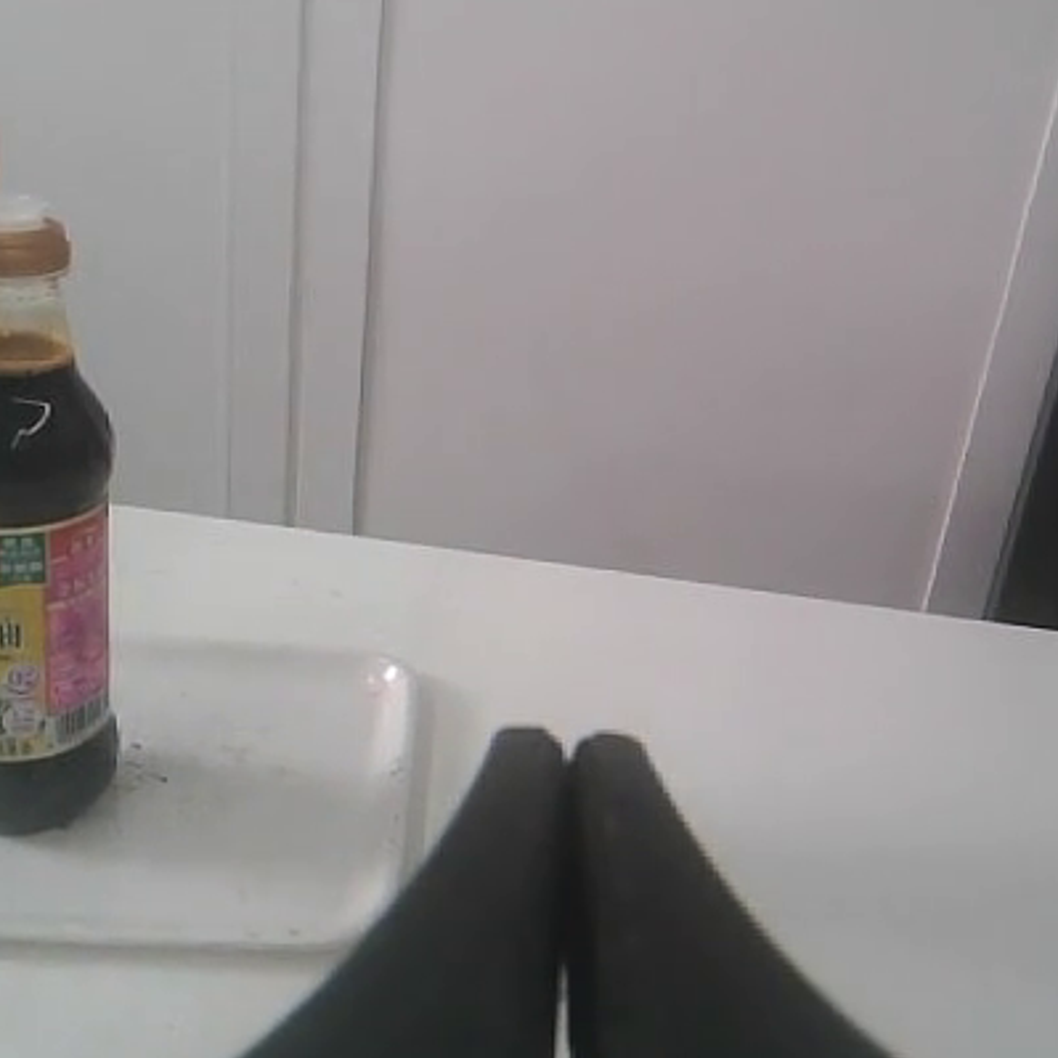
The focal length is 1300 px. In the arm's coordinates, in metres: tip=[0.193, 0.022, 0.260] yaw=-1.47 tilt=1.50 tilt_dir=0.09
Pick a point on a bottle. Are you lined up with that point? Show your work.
Bottle: pixel (14, 446)
Going straight down, the gripper lands: below the image
Gap right in the image ≈ -0.174 m
Gap up in the image ≈ 0.312 m
Image right, in the arm's axes = (cos(yaw), sin(yaw)) = (cos(-1.47), sin(-1.47)) = (0.101, -0.995)
Image up, in the arm's axes = (-sin(yaw), cos(yaw)) = (0.995, 0.101)
Move = gap right · image right + gap up · image up = -0.174 · (0.101, -0.995) + 0.312 · (0.995, 0.101) = (0.293, 0.205) m
Target = tip + move = (0.193, 0.022) + (0.293, 0.205) = (0.486, 0.227) m
Distance to move = √(0.293² + 0.205²) = 0.358 m
Lined up (within 0.02 m)? 0.358 ≥ 0.02, so no
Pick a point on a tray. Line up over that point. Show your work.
Tray: pixel (247, 828)
Going straight down, the gripper lands: below the image
Gap right in the image ≈ -0.105 m
Gap up in the image ≈ 0.320 m
Image right, in the arm's axes = (cos(yaw), sin(yaw)) = (cos(-1.47), sin(-1.47)) = (0.101, -0.995)
Image up, in the arm's axes = (-sin(yaw), cos(yaw)) = (0.995, 0.101)
Move = gap right · image right + gap up · image up = -0.105 · (0.101, -0.995) + 0.320 · (0.995, 0.101) = (0.308, 0.137) m
Target = tip + move = (0.193, 0.022) + (0.308, 0.137) = (0.501, 0.159) m
Distance to move = √(0.308² + 0.137²) = 0.337 m
Already lined up (within 0.02 m)? 0.337 ≥ 0.02, so no
